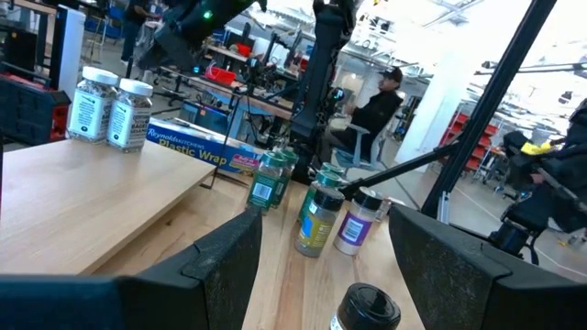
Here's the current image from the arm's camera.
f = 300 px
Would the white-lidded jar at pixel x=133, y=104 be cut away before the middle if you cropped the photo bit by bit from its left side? Yes.
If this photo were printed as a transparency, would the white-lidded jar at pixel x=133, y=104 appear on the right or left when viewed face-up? Left.
